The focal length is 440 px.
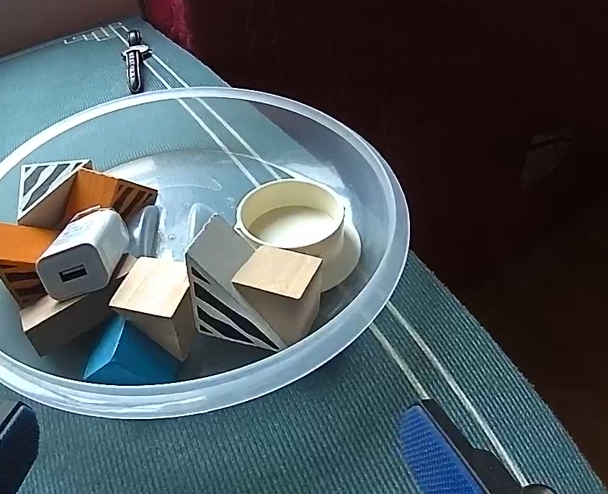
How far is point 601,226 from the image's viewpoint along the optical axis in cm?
133.3

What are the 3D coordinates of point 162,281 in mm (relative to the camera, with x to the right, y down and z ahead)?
(-54, 13, 165)

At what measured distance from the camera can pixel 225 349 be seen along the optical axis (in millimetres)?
177

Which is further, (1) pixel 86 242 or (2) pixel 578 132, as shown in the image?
(2) pixel 578 132

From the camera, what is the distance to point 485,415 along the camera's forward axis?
0.163 metres

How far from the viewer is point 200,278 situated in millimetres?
161

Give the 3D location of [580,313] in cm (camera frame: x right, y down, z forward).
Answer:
(77.4, 16.4, 104.3)

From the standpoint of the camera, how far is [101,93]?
0.356 meters

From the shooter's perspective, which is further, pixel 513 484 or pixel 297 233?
pixel 297 233

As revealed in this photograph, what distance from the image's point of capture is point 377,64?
572 mm

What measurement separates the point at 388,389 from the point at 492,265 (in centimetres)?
106.0

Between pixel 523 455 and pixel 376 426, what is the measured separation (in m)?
0.065

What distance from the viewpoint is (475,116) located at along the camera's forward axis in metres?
0.758

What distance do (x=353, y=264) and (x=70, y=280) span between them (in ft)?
0.409

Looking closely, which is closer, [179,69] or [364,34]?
[179,69]

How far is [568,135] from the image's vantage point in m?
1.039

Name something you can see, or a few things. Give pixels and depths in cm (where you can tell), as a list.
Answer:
- white USB charger (83, 254): 15.7 cm
- blue block (127, 355): 15.1 cm
- wristwatch (135, 59): 37.6 cm
- cream cup (296, 221): 21.7 cm
- clear plastic bowl (379, 192)

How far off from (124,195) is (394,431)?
17.2 cm
